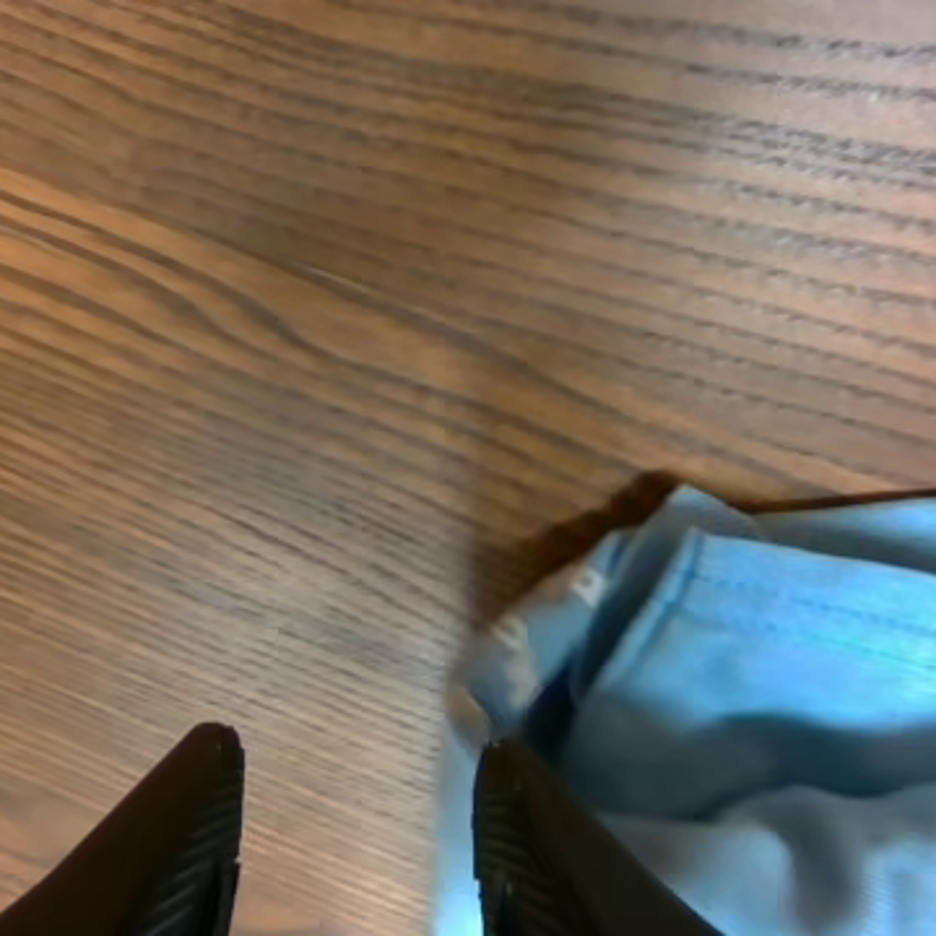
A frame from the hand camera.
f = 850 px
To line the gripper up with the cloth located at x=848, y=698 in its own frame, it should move 3.8 inches right and 1.6 inches down.
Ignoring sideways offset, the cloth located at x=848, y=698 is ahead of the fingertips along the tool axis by 2.3 inches.
